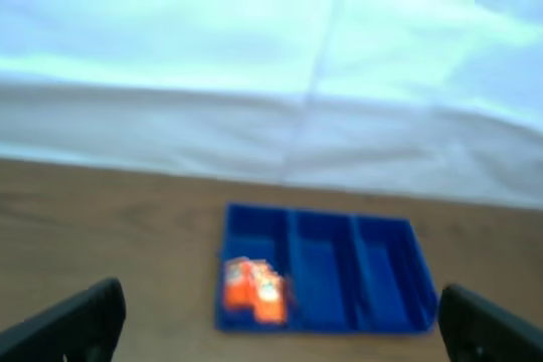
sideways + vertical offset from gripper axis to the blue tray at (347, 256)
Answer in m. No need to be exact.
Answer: right by 0.09 metres, down by 0.26 metres
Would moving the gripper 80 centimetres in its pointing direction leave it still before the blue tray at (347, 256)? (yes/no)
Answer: no
